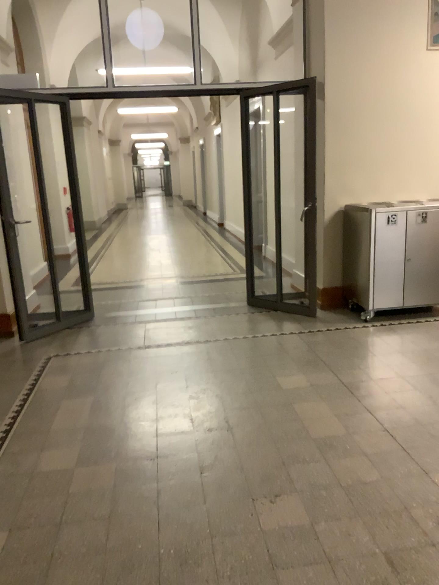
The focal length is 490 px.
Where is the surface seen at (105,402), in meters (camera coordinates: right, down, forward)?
(-0.70, 0.72, 3.05)

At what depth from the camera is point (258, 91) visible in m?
4.50

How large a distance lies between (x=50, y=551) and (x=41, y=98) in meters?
3.57

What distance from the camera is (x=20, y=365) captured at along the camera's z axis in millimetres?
3711

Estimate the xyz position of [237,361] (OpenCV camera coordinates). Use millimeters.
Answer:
(142, 551, 3598)

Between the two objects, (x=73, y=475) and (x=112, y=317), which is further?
(x=112, y=317)

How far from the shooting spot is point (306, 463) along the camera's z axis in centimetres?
229

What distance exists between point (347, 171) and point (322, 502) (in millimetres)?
3344

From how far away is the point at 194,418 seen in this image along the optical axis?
2.79 meters

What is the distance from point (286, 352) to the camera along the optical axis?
372 cm

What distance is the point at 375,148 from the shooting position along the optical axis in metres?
4.59

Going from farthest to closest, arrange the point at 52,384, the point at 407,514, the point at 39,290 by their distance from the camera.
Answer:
the point at 39,290 → the point at 52,384 → the point at 407,514

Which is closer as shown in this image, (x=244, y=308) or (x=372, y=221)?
(x=372, y=221)

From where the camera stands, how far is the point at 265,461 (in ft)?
7.65

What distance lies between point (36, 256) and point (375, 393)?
3.03m

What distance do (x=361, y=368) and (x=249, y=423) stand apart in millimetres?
1047

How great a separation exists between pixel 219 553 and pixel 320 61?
13.1ft

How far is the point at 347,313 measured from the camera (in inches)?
180

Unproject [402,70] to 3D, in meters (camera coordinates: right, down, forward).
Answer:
(1.68, -1.96, 4.47)

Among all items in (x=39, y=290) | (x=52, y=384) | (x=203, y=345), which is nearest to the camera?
(x=52, y=384)

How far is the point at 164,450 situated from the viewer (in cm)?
248

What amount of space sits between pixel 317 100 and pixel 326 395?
2.72 meters

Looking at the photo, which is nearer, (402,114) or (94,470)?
(94,470)
